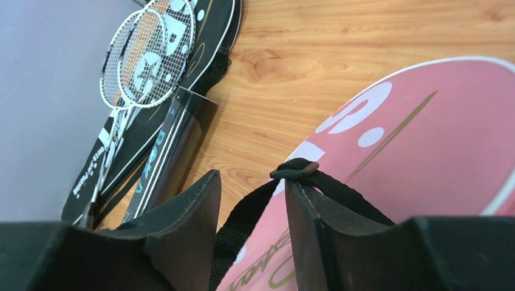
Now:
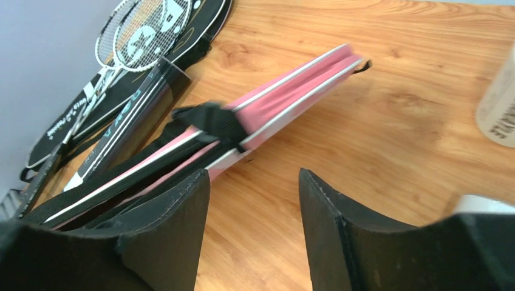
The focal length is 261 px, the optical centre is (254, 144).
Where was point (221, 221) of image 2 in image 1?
hidden
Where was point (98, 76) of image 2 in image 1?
[111, 119]
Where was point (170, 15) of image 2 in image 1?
[173, 35]
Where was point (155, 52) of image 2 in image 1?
[166, 80]
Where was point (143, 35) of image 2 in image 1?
[147, 64]
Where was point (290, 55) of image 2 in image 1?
[336, 50]
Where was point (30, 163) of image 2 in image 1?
hidden
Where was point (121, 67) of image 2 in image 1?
[133, 105]
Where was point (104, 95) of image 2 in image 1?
[122, 140]
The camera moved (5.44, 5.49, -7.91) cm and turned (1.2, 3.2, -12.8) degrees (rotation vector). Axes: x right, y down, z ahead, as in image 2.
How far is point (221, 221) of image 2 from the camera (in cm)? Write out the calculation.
Match in image 1: hidden, so can't triangulate
Depth by eye ≈ 39.0 cm
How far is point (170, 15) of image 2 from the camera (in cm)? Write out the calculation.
Match in image 1: (173, 35)
Lens distortion: small
Without the rotation = (173, 35) rotated by (-1.2, -3.2, 12.8) degrees = (184, 23)
Shift in x = 184 − 170 = 14 px
Pixels from centre = 184 − 254 = -70 px
Depth = (focal length × move right − pixels from centre × move ahead) ÷ shift = (261 × 5.44 − (-70) × (-7.91)) ÷ 14 = (1419.84 − 553.7) ÷ 14 = 866.14 ÷ 14 = 61.9 cm
